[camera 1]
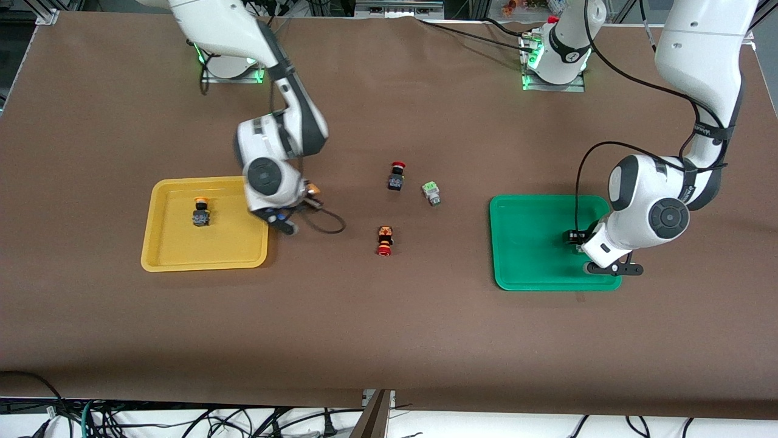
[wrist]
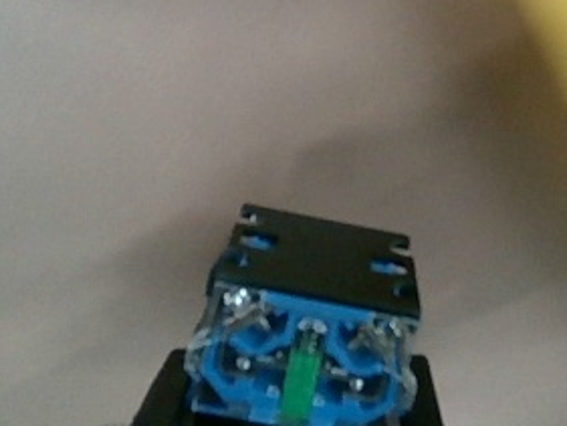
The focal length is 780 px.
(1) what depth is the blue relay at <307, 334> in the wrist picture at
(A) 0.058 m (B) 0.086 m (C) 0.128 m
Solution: (C)
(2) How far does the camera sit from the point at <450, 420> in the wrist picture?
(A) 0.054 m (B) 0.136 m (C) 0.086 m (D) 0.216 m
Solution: (D)
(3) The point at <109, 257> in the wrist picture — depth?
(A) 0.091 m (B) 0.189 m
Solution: (B)
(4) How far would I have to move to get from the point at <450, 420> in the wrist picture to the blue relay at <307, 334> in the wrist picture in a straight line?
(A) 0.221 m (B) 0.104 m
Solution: (B)
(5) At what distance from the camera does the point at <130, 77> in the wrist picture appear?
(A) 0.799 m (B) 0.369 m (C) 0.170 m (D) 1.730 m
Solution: (C)
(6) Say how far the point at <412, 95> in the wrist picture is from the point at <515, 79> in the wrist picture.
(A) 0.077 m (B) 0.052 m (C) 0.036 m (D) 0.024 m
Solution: (D)
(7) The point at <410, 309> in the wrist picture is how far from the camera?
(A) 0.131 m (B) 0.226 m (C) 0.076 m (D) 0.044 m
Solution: (A)
